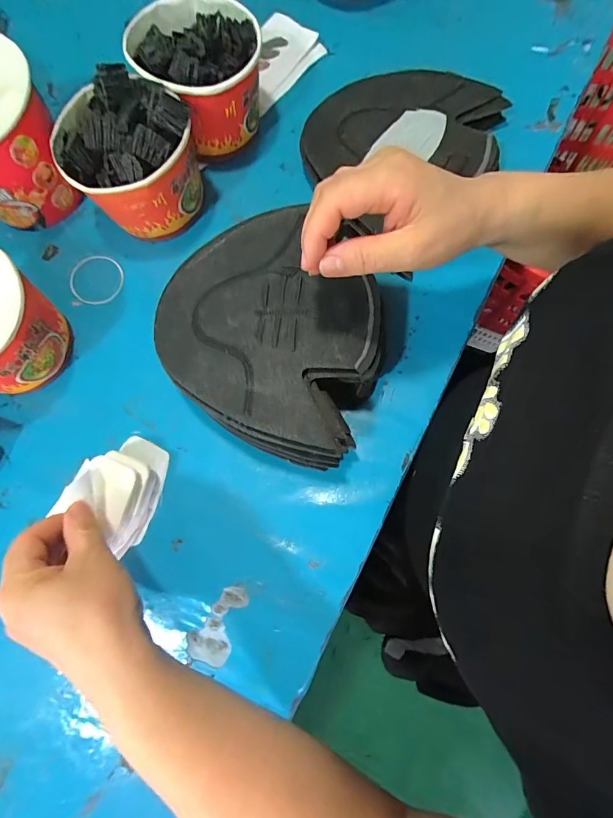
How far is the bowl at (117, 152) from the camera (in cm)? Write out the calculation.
Opposite edges: (70, 100), (201, 209)
Actual size ≈ 15.9 cm
Size in the image = √((201 - 70)² + (209 - 100)²) = 170 px
Focal length ≈ 400 px
Distance from the camera = focal length · actual size / size in the image = 400 · 15.9 / 170 = 37.4 cm
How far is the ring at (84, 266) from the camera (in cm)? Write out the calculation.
Opposite edges: (69, 279), (125, 279)
Actual size ≈ 5.6 cm
Size in the image = 125 - 69 = 56 px
Distance from the camera = focal length · actual size / size in the image = 400 · 5.6 / 56 = 40.0 cm
